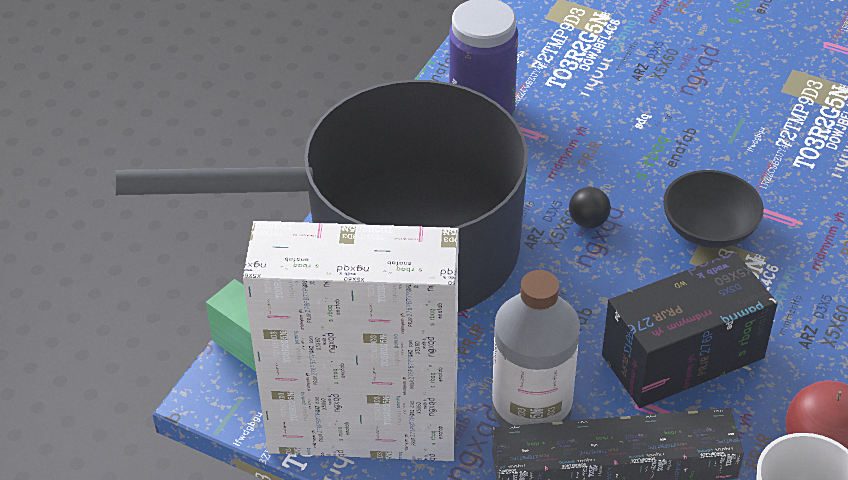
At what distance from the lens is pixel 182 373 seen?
2138 millimetres

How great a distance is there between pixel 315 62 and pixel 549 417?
4.564 feet

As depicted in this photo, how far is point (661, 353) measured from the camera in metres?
1.289

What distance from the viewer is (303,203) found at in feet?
7.739

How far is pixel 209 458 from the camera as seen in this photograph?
6.695 ft

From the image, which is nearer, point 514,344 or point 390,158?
point 514,344

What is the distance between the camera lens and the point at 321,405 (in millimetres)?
1254

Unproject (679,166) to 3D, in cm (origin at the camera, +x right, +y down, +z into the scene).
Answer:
(25.3, -7.3, 153.8)

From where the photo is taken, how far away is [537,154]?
5.093 ft

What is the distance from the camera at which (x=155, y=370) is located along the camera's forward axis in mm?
2142

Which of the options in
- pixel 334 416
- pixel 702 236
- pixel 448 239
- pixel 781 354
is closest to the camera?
pixel 448 239

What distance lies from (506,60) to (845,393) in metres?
0.470

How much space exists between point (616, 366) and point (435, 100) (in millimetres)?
311

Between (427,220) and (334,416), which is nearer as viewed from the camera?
(334,416)

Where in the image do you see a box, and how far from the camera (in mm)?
[622,448], 1263 mm

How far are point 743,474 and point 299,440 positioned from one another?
0.370 meters

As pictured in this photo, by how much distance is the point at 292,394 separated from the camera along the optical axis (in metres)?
1.245

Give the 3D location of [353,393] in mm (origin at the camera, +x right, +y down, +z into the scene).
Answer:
(-56, 123, 1239)
